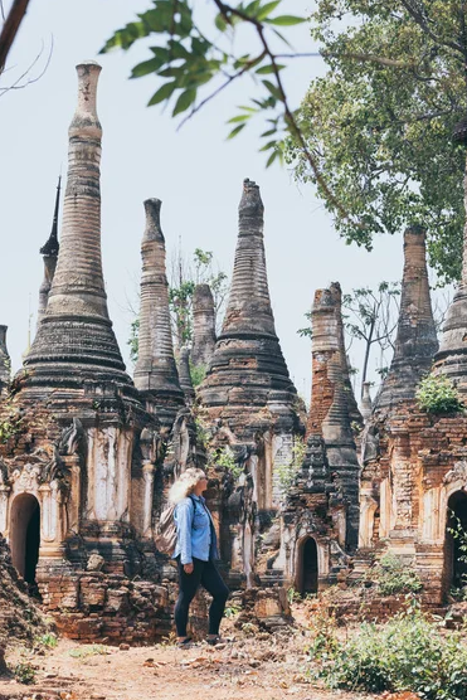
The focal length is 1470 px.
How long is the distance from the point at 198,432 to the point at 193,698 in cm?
1245

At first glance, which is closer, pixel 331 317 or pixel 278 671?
pixel 278 671

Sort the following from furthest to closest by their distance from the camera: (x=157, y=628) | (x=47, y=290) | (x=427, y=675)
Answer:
1. (x=47, y=290)
2. (x=157, y=628)
3. (x=427, y=675)

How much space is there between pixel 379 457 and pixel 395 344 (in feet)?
15.3

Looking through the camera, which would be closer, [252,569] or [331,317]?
[252,569]

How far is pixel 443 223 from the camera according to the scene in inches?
1113

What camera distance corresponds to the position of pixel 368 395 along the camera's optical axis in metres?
39.4

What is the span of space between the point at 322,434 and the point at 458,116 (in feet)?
21.3

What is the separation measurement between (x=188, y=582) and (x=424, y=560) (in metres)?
6.53

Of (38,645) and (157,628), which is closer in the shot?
(38,645)

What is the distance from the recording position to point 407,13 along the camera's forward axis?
26.9m

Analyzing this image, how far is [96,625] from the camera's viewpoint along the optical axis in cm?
1539

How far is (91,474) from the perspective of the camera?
1754 centimetres

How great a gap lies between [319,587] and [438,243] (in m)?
9.50

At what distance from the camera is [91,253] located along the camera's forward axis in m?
19.2

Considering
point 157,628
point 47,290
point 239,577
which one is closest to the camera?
point 157,628

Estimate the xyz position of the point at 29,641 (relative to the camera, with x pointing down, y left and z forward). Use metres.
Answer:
(2.43, 1.70, 12.22)

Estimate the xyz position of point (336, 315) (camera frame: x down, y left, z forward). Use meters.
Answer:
(-0.61, -1.83, 26.01)

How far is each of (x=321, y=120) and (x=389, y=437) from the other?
1121 centimetres

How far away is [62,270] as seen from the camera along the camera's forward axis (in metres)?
19.2

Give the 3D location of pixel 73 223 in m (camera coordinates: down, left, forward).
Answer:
(-1.65, 2.09, 19.14)

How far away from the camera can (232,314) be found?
25.4 metres

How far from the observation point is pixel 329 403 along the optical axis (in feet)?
82.6
